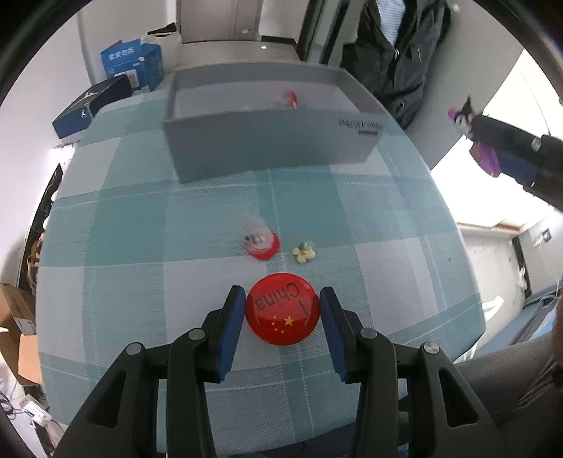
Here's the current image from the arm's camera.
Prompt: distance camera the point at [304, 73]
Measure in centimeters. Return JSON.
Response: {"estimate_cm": 18.1}

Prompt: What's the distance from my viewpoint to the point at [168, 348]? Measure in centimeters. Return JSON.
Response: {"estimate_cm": 7.2}

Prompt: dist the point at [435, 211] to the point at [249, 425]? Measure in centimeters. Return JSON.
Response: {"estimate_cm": 26.5}

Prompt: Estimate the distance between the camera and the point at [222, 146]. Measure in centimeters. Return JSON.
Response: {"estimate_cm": 14.0}

